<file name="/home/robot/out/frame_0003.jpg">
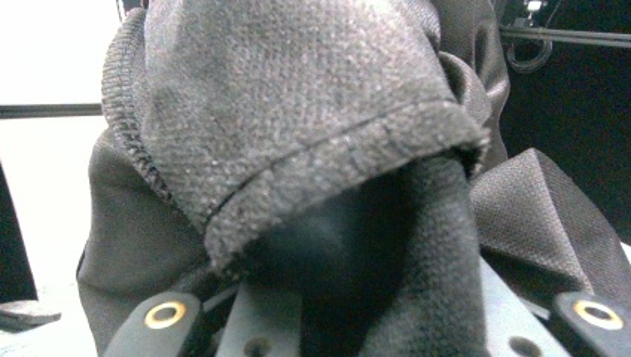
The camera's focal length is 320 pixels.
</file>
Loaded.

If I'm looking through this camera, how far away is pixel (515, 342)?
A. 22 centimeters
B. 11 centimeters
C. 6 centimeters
C

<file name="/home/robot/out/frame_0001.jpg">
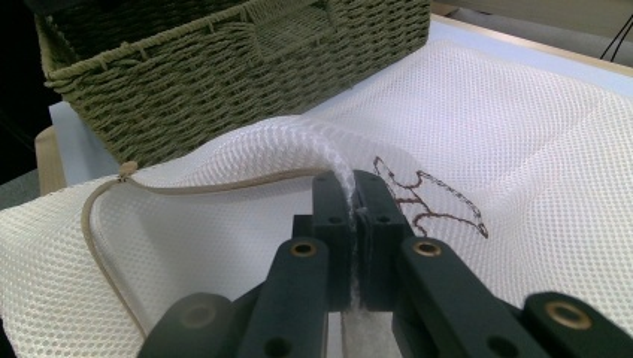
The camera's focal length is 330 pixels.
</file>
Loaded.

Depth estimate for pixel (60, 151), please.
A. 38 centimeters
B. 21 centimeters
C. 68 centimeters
A

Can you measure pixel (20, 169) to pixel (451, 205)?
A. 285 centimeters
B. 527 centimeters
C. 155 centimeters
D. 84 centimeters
C

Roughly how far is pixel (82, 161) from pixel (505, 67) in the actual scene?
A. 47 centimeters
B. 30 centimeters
A

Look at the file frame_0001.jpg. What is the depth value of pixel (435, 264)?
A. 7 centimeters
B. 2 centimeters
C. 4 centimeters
A

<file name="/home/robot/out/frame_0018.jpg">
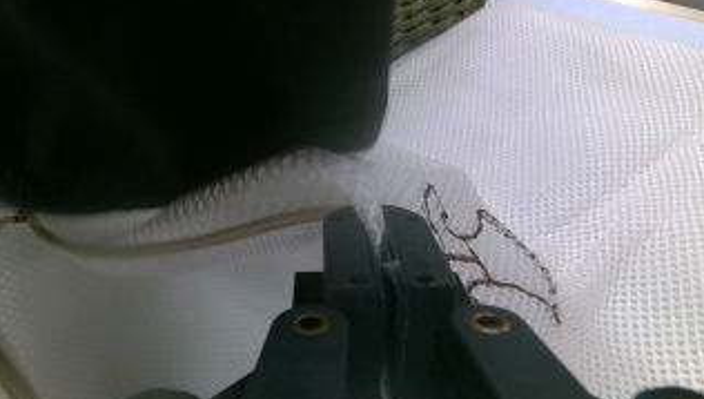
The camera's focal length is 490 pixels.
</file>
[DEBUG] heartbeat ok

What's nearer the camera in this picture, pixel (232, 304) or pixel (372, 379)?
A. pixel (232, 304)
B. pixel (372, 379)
B

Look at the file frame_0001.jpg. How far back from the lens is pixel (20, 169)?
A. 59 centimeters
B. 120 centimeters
B

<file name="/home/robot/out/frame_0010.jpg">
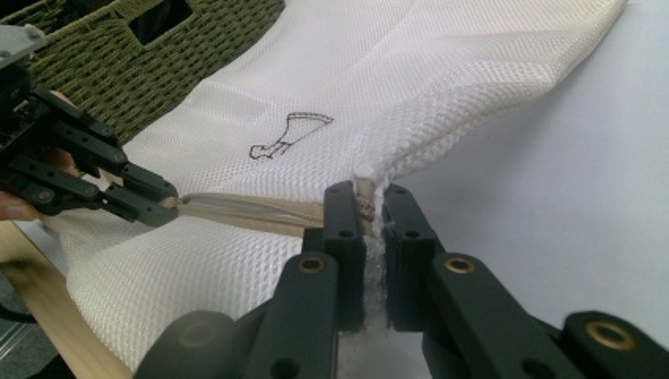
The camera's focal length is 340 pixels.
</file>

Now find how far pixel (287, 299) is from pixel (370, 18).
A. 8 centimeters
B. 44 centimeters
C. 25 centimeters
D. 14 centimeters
B

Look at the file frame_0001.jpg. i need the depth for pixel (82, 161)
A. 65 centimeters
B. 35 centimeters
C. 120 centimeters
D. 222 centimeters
B

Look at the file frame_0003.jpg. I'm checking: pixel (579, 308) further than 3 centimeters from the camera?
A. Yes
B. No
A

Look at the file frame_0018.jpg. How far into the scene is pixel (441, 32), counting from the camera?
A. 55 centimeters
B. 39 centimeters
B

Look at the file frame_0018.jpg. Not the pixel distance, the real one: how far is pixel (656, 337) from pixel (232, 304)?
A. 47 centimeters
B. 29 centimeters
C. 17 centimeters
C

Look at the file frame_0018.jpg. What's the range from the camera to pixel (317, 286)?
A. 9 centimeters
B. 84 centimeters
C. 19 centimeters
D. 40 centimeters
A

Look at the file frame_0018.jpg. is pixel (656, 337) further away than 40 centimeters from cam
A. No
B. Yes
A

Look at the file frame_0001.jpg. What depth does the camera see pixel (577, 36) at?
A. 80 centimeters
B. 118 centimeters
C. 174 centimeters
B

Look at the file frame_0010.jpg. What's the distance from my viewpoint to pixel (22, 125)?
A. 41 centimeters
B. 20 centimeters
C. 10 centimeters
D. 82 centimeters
B

